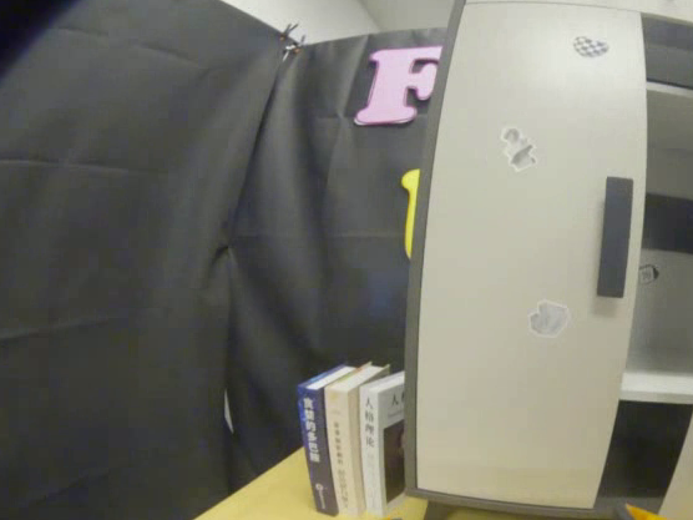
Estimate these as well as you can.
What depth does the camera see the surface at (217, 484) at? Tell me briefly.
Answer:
The z-distance from the camera to the surface at (217, 484) is 0.991 m.
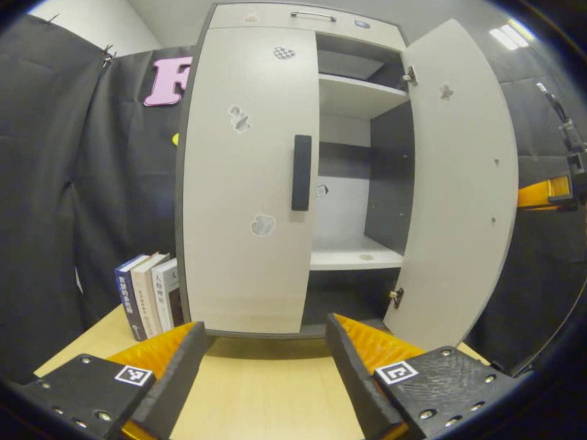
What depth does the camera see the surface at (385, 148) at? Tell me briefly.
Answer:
The z-distance from the camera to the surface at (385, 148) is 0.662 m.
